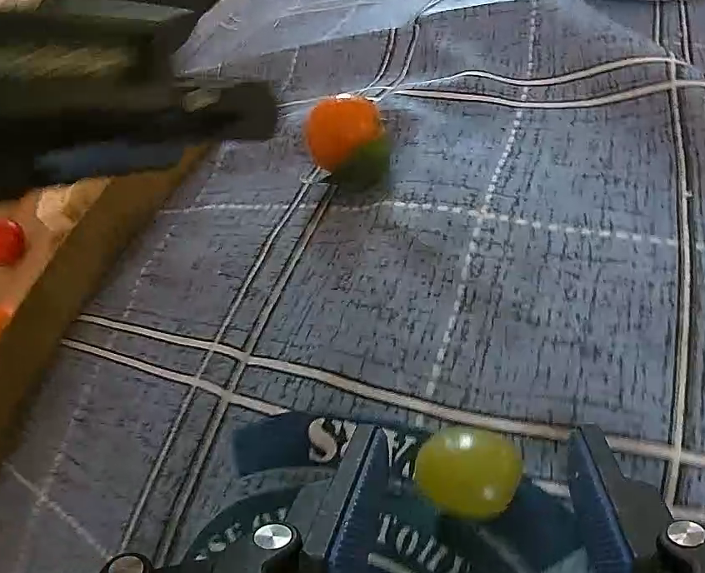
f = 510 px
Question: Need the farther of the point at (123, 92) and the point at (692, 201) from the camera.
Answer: The point at (692, 201)

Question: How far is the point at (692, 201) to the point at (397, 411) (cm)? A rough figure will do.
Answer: Roughly 12 cm

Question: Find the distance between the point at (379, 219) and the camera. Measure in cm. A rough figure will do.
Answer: Roughly 19 cm

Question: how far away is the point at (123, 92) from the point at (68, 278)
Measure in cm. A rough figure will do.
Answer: Roughly 19 cm

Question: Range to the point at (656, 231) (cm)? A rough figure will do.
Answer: Roughly 14 cm

